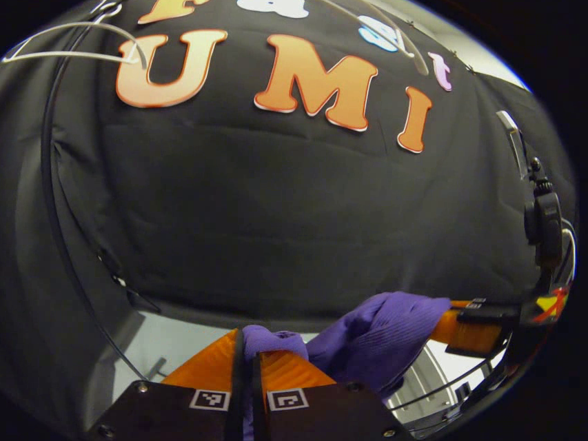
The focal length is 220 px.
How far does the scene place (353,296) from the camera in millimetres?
966

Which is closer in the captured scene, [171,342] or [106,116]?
[106,116]

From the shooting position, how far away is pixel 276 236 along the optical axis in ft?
2.42

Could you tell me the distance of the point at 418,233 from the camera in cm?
82.8

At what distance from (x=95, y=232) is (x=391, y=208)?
108.2cm

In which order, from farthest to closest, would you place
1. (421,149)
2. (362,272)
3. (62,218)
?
(362,272)
(421,149)
(62,218)

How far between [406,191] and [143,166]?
88.6 centimetres

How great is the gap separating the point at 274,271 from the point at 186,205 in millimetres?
422

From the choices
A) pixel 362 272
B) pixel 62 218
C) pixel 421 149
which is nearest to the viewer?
pixel 62 218

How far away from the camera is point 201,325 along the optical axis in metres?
0.88

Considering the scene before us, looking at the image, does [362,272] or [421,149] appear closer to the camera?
[421,149]

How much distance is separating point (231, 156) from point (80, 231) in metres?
0.59

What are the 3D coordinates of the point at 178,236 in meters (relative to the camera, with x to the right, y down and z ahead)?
(-0.389, 0.058, 0.675)

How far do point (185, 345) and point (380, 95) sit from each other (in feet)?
4.43

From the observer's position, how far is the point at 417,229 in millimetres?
817

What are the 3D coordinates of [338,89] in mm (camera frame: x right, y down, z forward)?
(157, -437, 543)

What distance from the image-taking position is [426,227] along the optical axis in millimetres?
820

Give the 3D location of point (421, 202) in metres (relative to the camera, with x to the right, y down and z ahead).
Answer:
(0.510, -0.086, 0.766)

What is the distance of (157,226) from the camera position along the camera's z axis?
64.2cm

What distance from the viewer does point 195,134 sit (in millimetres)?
533

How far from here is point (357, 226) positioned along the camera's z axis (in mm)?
772

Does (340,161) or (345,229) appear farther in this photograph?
(345,229)

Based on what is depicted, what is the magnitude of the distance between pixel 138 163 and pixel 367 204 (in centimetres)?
76.0
